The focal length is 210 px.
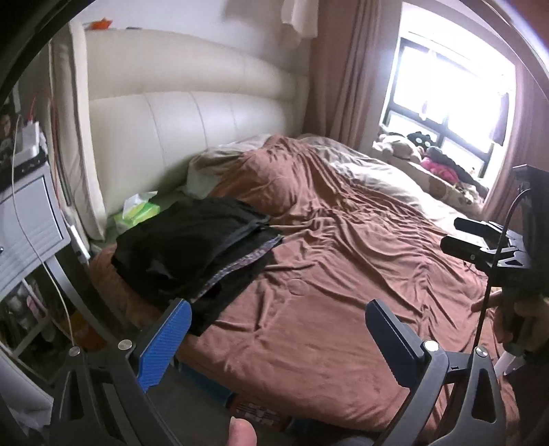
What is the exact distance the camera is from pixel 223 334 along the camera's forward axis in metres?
0.346

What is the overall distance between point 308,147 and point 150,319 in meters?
1.025

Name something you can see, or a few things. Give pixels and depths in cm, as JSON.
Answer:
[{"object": "brown bedspread", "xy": [343, 274], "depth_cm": 54.4}, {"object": "folded black pants", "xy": [192, 247], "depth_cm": 32.5}]

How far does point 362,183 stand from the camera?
1.054m

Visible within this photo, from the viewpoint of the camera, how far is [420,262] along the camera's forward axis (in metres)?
0.633

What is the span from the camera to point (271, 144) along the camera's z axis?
0.908 metres

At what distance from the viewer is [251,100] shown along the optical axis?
0.970 m

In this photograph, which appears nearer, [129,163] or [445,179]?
[129,163]

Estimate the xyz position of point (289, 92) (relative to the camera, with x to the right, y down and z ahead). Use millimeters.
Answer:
(101, -1082, 1290)

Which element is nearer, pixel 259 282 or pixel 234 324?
pixel 234 324

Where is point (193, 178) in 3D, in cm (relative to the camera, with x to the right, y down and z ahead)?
(-30.2, -21.6, 70.5)

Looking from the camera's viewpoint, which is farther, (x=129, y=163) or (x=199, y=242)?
(x=129, y=163)

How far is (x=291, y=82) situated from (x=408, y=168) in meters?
1.163

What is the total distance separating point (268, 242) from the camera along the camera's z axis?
1.462ft

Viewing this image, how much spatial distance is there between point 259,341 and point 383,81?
6.178 feet

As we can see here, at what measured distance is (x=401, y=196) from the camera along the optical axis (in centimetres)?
101.1

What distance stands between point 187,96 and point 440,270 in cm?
116.8

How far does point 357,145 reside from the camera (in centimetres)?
155.2
